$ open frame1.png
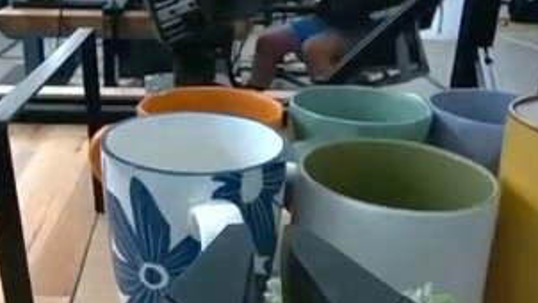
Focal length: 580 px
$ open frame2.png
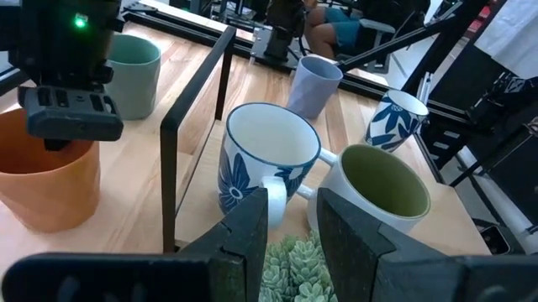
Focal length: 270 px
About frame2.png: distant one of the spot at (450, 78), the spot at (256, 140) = spot at (450, 78)
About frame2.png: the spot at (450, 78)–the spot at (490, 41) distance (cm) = 43.5
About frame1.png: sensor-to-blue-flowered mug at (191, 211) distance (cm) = 22.8
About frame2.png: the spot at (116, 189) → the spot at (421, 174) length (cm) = 52.8
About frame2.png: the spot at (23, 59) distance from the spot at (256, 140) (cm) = 18.4
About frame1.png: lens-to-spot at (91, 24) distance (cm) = 171.2
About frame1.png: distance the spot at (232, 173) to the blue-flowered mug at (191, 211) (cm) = 2.2
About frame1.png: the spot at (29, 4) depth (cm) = 180.2
